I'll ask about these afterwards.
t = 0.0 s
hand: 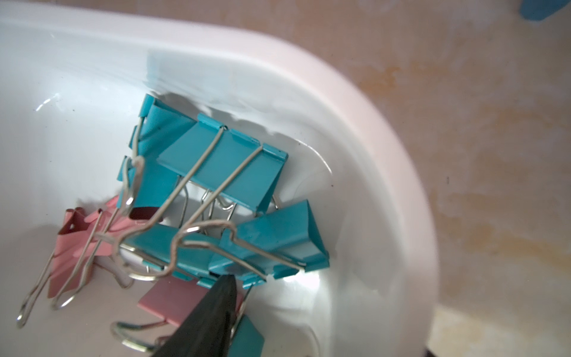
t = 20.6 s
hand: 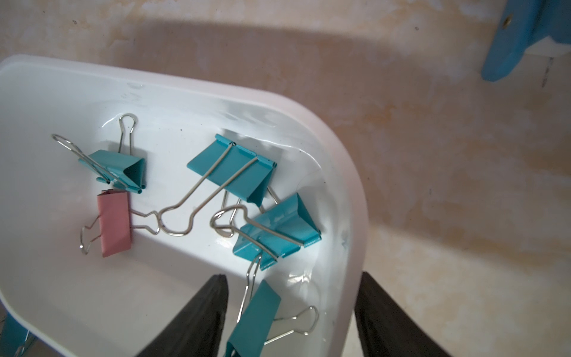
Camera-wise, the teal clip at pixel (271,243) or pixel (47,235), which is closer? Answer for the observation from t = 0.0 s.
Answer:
The teal clip at pixel (271,243).
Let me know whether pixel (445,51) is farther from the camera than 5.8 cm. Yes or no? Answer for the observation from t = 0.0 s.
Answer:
Yes.
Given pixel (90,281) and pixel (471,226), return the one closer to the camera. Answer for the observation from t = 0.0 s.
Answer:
Pixel (471,226).
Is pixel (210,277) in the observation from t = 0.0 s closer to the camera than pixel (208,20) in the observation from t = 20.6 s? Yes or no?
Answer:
Yes.
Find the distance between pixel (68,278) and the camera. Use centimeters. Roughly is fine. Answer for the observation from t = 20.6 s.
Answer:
17 cm.
